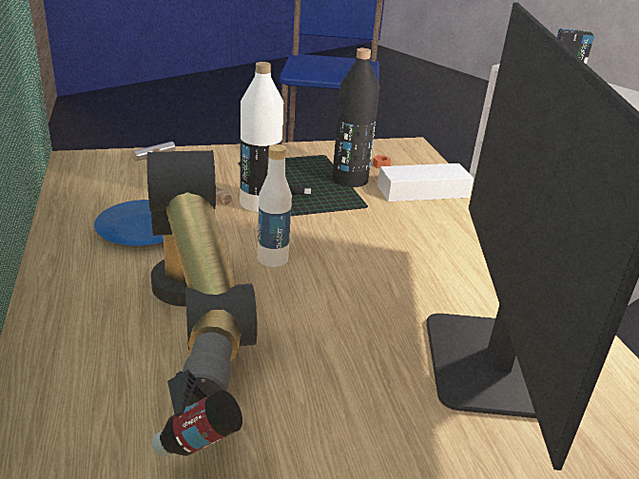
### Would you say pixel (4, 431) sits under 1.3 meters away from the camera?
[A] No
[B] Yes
B

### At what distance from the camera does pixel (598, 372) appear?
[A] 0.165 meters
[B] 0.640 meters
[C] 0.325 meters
B

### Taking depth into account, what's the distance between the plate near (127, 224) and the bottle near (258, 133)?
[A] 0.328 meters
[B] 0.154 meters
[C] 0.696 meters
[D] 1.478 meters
A

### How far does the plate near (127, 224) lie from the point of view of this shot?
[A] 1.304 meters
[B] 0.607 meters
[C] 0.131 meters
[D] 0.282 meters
A

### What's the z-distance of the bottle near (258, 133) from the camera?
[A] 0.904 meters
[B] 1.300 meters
B

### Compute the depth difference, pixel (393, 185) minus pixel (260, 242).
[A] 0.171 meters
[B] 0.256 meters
B

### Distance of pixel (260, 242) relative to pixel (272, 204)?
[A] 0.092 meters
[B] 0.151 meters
A

